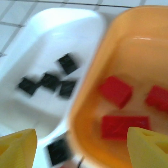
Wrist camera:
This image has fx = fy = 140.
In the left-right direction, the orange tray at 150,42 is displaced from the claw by 13.0 centimetres to the right.
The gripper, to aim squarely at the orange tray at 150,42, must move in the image up.
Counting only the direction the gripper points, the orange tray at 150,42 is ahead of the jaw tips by 19.8 centimetres.
